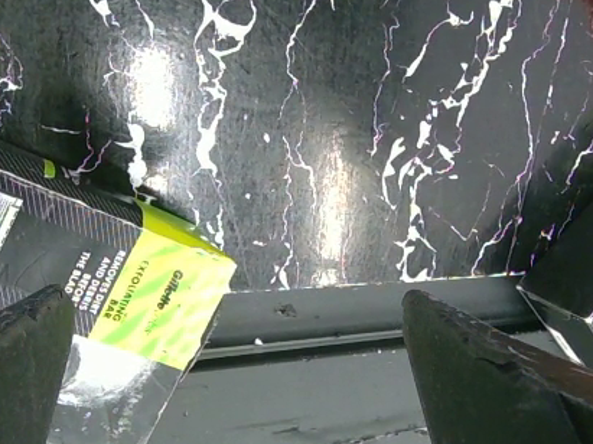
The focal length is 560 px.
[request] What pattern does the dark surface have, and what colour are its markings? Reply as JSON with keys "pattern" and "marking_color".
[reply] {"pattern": "marble-like veins", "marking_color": "white"}
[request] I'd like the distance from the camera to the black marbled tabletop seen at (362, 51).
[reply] Approximately 285mm.
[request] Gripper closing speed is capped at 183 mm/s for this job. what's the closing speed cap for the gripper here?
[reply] 183 mm/s
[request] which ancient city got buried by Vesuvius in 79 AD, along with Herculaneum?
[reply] Pompeii
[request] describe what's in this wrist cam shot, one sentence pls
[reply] A black and lime-green Gillette package sits at the lower left, by the edge of a shiny black surface with white marble-like veins, with dark gripper fingers showing at the bottom corners.
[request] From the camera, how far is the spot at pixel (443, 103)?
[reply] Approximately 316mm.
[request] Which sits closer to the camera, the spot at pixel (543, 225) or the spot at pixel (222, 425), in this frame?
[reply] The spot at pixel (222, 425).
